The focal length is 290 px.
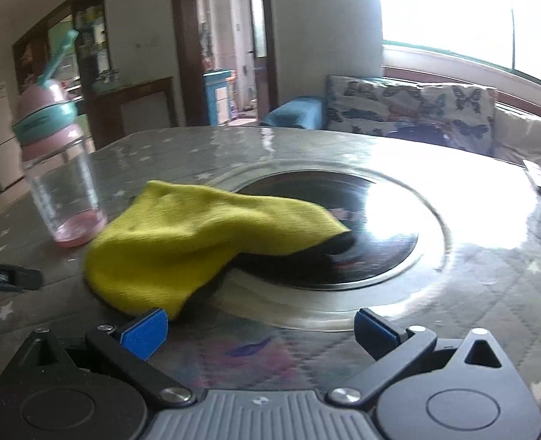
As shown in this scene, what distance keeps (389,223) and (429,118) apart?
1.58m

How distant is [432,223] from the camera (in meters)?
0.27

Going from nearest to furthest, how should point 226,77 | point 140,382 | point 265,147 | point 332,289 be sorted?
point 140,382 < point 332,289 < point 265,147 < point 226,77

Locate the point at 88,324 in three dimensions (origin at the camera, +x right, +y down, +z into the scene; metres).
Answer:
(-0.135, 0.076, 0.178)

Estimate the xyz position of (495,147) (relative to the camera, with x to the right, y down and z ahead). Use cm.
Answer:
(139.6, -48.3, 138.8)

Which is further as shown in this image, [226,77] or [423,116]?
[226,77]

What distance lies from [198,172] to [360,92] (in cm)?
150.2

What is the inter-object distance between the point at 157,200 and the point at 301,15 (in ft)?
6.52

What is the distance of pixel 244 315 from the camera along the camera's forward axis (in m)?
0.18

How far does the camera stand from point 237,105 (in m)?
3.93

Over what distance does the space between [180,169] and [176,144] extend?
6.58 inches

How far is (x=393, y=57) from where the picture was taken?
6.371 feet

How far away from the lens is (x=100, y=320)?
0.18 m

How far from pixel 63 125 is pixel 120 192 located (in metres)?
0.17

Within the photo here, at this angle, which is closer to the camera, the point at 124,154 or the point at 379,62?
the point at 124,154

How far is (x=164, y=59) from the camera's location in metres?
2.08

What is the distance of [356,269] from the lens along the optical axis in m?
0.22

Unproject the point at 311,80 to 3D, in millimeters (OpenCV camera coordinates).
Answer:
(290, -974, 1871)

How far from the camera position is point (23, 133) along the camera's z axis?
0.20 m

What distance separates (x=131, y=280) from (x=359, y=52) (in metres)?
2.00

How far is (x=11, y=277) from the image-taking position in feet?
0.49

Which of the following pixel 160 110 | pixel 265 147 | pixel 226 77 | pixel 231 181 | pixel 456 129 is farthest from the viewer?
pixel 226 77
